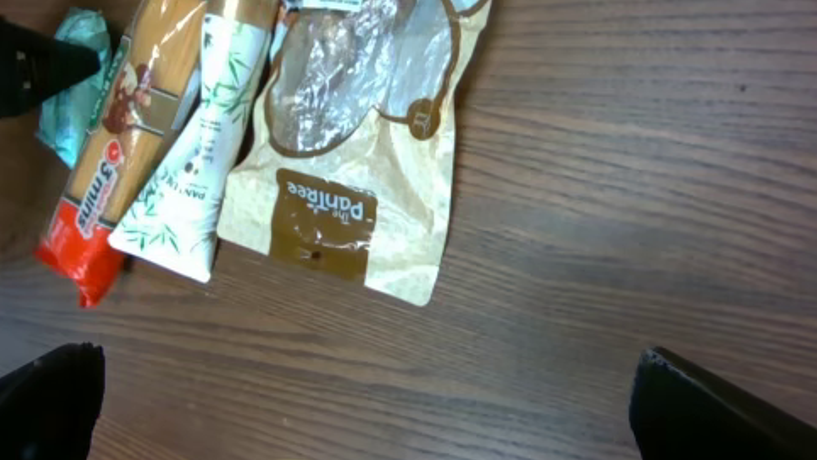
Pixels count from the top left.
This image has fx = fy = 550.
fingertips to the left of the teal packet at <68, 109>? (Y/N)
N

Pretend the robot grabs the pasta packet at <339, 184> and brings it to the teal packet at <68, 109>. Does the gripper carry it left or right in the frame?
left

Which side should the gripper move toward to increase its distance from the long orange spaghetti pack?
right

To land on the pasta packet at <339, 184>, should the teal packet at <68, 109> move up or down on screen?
down

